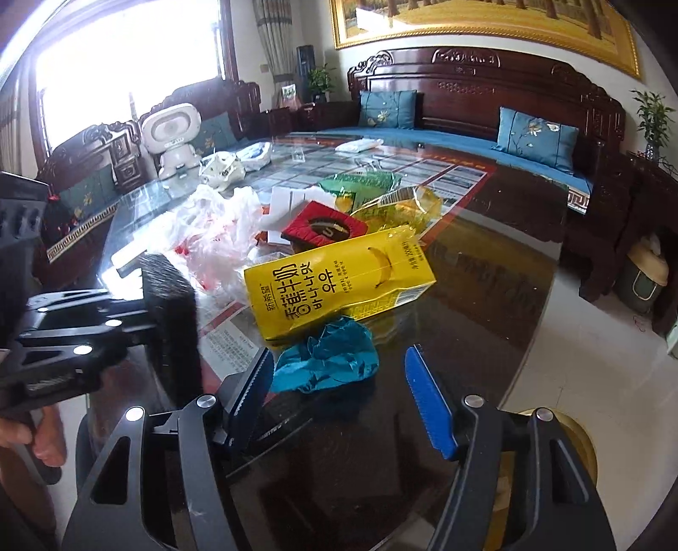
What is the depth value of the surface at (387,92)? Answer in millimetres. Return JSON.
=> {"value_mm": 1537}
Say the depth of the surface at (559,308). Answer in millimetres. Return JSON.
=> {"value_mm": 177}
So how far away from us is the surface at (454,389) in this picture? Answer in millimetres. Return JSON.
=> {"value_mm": 77}
